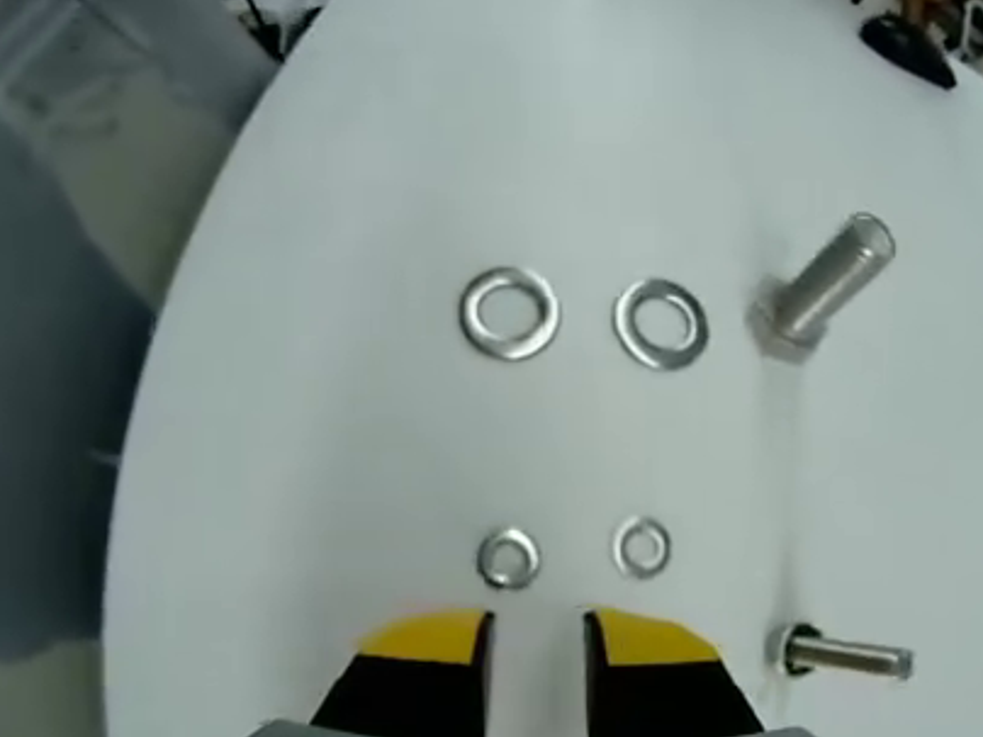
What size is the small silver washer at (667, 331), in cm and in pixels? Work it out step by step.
Real span ≈ 3.5 cm
Edges: (626, 290), (695, 359)
Span in the image = √((695 - 626)² + (359 - 290)²) = 98 px
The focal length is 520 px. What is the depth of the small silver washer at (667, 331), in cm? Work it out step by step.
Depth = focal length × real span / span in the image = 520 × 3.5 / 98 = 18.6 cm
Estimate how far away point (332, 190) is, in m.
0.196
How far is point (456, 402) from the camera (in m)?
0.168
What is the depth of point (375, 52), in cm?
23.3
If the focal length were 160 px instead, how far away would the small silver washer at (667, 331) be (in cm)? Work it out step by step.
Depth = focal length × real span / span in the image = 160 × 3.5 / 98 = 5.7 cm
